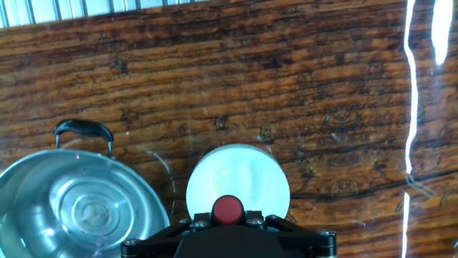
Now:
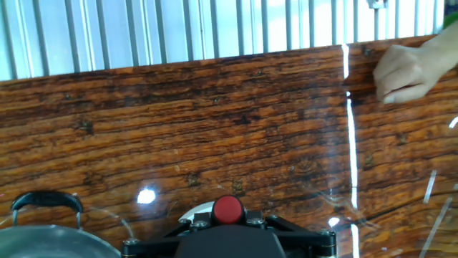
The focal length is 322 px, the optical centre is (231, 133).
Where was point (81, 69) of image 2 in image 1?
[115, 10]
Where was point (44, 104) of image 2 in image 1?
[83, 44]
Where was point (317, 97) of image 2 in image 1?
[360, 38]
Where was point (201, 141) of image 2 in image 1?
[229, 85]
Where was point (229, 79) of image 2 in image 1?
[259, 18]
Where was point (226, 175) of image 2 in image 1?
[254, 122]
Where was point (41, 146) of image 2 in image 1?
[83, 82]
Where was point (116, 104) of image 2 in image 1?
[147, 44]
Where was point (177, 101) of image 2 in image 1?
[205, 42]
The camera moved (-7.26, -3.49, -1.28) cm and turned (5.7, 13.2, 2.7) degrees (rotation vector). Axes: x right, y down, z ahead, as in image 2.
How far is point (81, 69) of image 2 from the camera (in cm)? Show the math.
In image 1: (115, 10)
Lens distortion: small
Corrected for the turn = (115, 10) rotated by (-5.7, -13.2, -2.7) degrees = (22, 41)
Disparity in x = 22 - 81 = -59 px
Pixels from centre = 22 - 231 = -209 px
Depth = (focal length · move right - pixels from centre · move ahead) / disparity = (322 · (-7.26) - (-209) · (-1.28)) / (-59) = (-2337.72 - 267.52) / (-59) = -2605.24 / (-59) = 44.2 cm
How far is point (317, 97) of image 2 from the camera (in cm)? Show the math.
In image 1: (360, 38)
Lens distortion: small
Corrected for the turn = (360, 38) rotated by (-5.7, -13.2, -2.7) degrees = (274, 73)
Disparity in x = 274 - 317 = -43 px
Pixels from centre = 274 - 231 = 43 px
Depth = (focal length · move right - pixels from centre · move ahead) / disparity = (322 · (-7.26) - 43 · (-1.28)) / (-43) = (-2337.72 - (-55.04)) / (-43) = -2282.68 / (-43) = 53.1 cm
